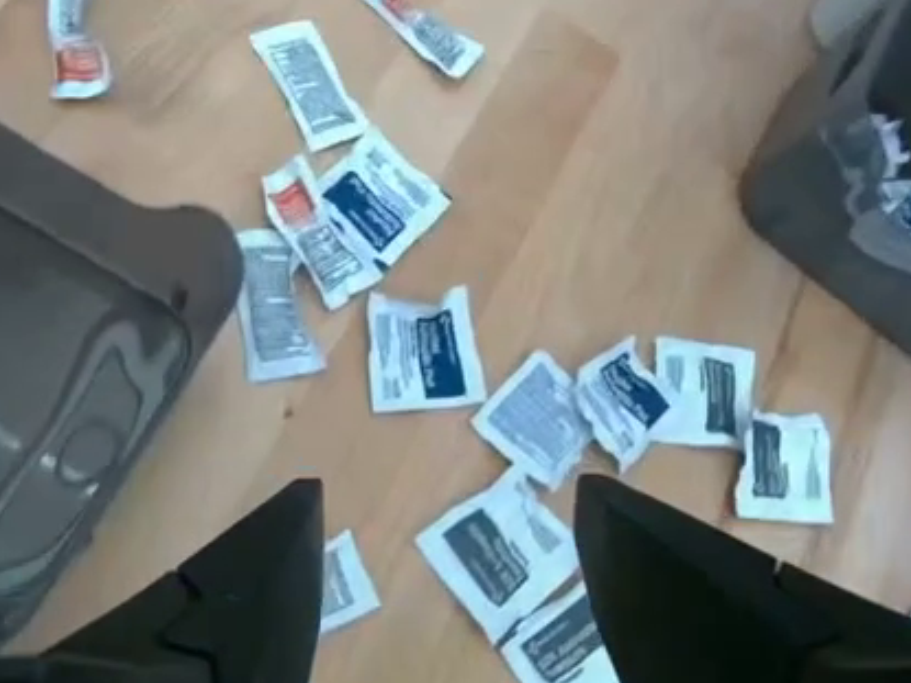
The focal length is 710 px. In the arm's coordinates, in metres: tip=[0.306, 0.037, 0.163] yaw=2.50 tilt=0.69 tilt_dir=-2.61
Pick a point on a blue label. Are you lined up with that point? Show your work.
Blue label: at (352, 196)
Where the gripper would land if lowered straight down: (272, 547)
Offset right in the picture ≈ 0.028 m
Offset up in the picture ≈ 0.146 m
Picture right, in the arm's axes = (cos(yaw), sin(yaw)) = (cos(2.50), sin(2.50)) = (-0.801, 0.598)
Picture up, in the arm's axes = (-sin(yaw), cos(yaw)) = (-0.598, -0.801)
Move = offset right × picture right + offset up × picture up = 0.028 × (-0.801, 0.598) + 0.146 × (-0.598, -0.801) = (-0.110, -0.100) m
New position = tip + move = (0.306, 0.037) + (-0.110, -0.100) = (0.196, -0.063) m
Length of the move = √((-0.110)² + (-0.100)²) = 0.149 m
Lined up (within 0.02 m)? 0.149 ≥ 0.02, so no
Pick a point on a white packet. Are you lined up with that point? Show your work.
White packet: at (332, 119)
Where the gripper would land if lowered straight down: (272, 547)
Offset right in the picture ≈ 0.019 m
Offset up in the picture ≈ 0.182 m
Picture right, in the arm's axes = (cos(yaw), sin(yaw)) = (cos(2.50), sin(2.50)) = (-0.801, 0.598)
Picture up, in the arm's axes = (-sin(yaw), cos(yaw)) = (-0.598, -0.801)
Move = offset right × picture right + offset up × picture up = 0.019 × (-0.801, 0.598) + 0.182 × (-0.598, -0.801) = (-0.124, -0.134) m
New position = tip + move = (0.306, 0.037) + (-0.124, -0.134) = (0.182, -0.097) m
Length of the move = √((-0.124)² + (-0.134)²) = 0.183 m
Lined up (within 0.02 m)? 0.183 ≥ 0.02, so no
